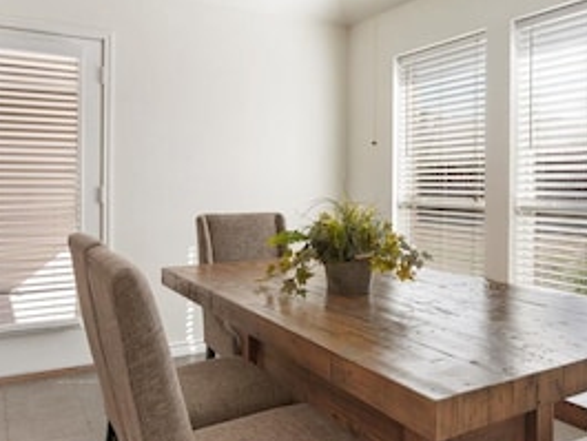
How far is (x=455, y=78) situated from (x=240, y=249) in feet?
5.99

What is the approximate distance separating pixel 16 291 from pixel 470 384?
3195 mm

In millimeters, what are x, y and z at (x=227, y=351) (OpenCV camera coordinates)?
(-303, 626, 2850)

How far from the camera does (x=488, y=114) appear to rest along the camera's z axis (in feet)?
11.0

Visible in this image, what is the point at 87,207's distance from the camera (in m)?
3.82

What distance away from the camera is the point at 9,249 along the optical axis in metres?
3.63

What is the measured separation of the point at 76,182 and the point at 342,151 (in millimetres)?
2069

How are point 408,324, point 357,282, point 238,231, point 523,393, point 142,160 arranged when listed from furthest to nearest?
point 142,160 → point 238,231 → point 357,282 → point 408,324 → point 523,393

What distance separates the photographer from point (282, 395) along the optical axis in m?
2.07

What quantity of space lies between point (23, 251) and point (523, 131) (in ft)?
10.1

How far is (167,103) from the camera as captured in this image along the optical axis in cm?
403

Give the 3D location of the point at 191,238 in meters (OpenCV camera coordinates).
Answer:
(-0.69, 0.12, 4.16)

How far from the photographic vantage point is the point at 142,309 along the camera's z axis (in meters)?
1.22

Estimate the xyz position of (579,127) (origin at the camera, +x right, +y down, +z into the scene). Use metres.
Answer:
(1.51, -0.49, 2.88)

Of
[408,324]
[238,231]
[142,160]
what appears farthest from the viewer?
[142,160]

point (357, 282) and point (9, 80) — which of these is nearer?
point (357, 282)

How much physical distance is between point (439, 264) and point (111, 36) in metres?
2.66

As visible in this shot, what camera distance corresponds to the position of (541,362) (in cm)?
127

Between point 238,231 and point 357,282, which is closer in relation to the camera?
point 357,282

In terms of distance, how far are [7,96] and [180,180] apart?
45.2 inches

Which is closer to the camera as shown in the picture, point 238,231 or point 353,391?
point 353,391

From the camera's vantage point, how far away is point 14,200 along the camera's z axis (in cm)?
363

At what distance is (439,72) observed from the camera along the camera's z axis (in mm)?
3866
